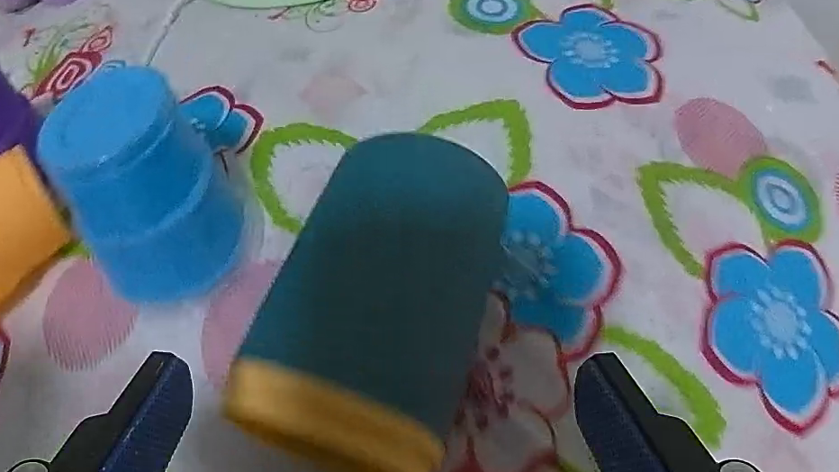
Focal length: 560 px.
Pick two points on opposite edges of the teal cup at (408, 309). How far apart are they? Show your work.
Physical size ≈ 6.2 cm
Edge pixels: (282, 266), (479, 334)
Size in pixels = √((479 − 282)² + (334 − 266)²) = 208 px
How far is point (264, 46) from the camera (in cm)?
31.2
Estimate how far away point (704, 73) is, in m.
0.26
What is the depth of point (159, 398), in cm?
10.0
